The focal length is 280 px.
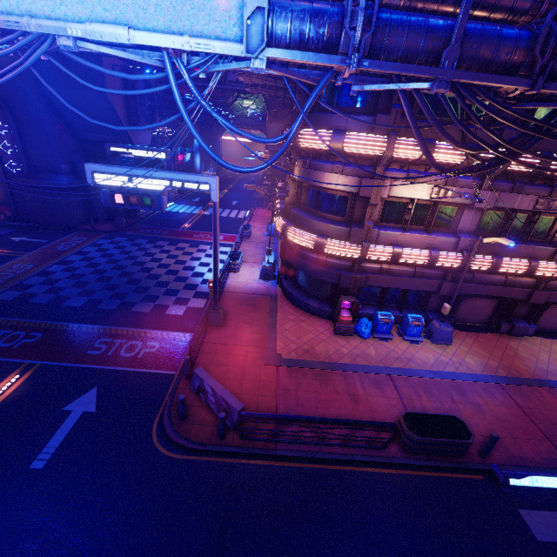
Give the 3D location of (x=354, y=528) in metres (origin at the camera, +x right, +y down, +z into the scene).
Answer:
(2.03, 6.65, 7.41)

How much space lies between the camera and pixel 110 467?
814 cm

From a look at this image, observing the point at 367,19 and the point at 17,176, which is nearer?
the point at 367,19

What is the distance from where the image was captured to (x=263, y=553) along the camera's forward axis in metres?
6.79

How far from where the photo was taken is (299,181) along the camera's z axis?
50.9 ft

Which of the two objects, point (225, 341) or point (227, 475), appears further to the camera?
point (225, 341)

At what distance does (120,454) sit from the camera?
334 inches

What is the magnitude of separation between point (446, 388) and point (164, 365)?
12.1 m

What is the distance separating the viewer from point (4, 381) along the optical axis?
409 inches

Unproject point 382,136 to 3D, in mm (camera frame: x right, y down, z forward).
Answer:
(4274, -5848, 11445)

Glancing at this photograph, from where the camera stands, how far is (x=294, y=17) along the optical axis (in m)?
7.14

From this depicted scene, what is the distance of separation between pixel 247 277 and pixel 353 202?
9.28 m

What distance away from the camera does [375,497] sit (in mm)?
8125

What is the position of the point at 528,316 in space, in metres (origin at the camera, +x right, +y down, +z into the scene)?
(14.61, 2.21, 16.27)

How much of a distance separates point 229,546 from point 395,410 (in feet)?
23.2

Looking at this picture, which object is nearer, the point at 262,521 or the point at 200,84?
the point at 262,521

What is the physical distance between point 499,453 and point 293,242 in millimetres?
12642

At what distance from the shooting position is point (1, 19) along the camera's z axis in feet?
21.0

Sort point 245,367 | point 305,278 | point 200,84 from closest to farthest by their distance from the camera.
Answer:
point 245,367, point 305,278, point 200,84

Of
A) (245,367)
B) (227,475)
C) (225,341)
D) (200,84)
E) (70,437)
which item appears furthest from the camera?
(200,84)

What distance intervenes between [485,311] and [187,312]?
17.1 m

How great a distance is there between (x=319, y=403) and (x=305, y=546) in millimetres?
4260

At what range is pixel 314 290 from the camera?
16.4 meters
